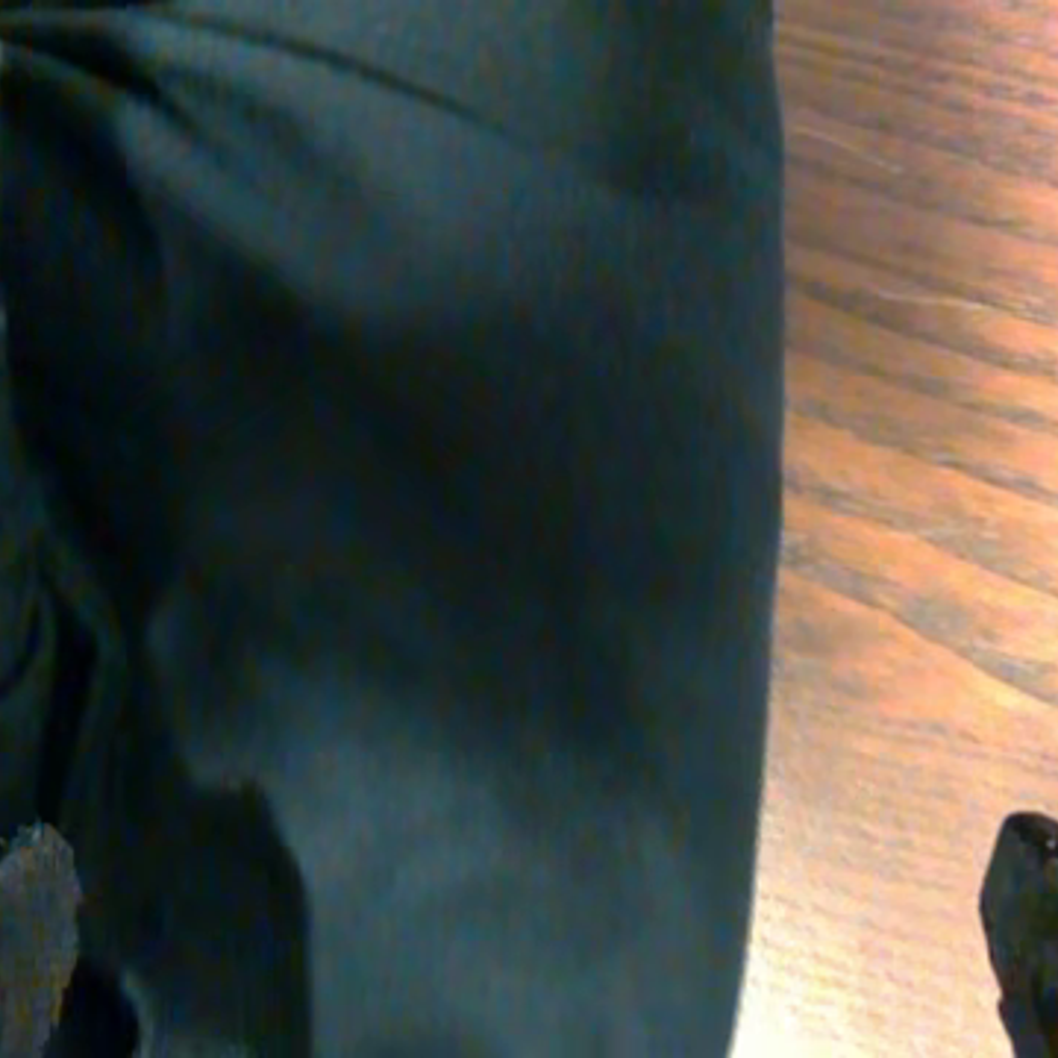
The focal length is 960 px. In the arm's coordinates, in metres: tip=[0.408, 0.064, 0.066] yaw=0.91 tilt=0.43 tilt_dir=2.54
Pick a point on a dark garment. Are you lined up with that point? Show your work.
Dark garment: pixel (171, 368)
Going straight down, the gripper lands at: (514, 711)
Offset right in the image ≈ -0.062 m
Offset up in the image ≈ 0.060 m
Image right, in the arm's axes = (cos(yaw), sin(yaw)) = (cos(0.91), sin(0.91)) = (0.614, 0.790)
Image up, in the arm's axes = (-sin(yaw), cos(yaw)) = (-0.790, 0.614)
Move = offset right · image right + offset up · image up = -0.062 · (0.614, 0.790) + 0.060 · (-0.790, 0.614) = (-0.085, -0.012) m
New position = tip + move = (0.408, 0.064) + (-0.085, -0.012) = (0.323, 0.052) m
Length of the move = √((-0.085)² + (-0.012)²) = 0.086 m
Lined up (within 0.02 m)? 0.086 ≥ 0.02, so no
